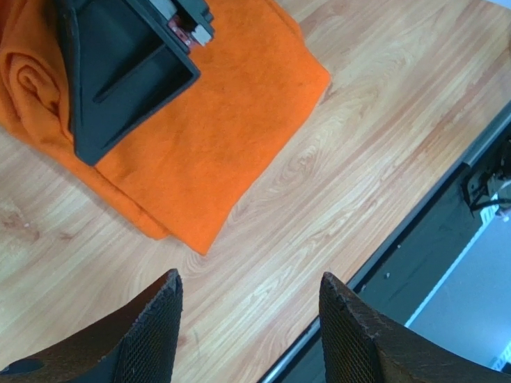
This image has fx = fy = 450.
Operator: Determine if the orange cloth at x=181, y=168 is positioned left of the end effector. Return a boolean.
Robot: true
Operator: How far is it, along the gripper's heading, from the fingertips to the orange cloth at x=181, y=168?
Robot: about 156 mm
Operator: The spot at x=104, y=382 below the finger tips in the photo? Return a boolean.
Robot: true
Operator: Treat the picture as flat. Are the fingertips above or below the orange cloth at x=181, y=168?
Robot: below
